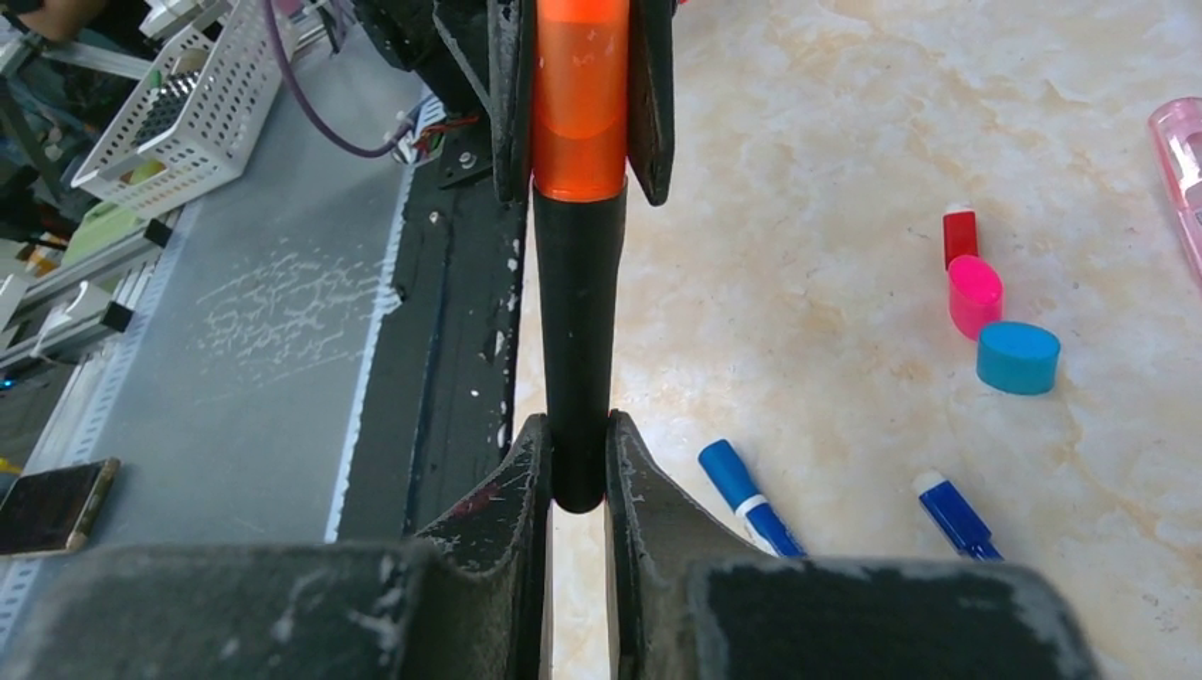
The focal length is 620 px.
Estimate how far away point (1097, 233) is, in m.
0.25
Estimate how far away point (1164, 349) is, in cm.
22.5
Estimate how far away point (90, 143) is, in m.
3.22
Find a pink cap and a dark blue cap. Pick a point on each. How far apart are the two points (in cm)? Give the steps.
Pink cap: at (974, 282), depth ≈ 23.9 cm
Dark blue cap: at (723, 466), depth ≈ 26.9 cm
Offset across the image ≈ 12.1 cm
Depth offset = 26.9 − 23.9 = 3.0 cm
Straight-line distance = √(offset across the image² + depth offset²) = √(12.1² + 3.0²) = 12.5 cm
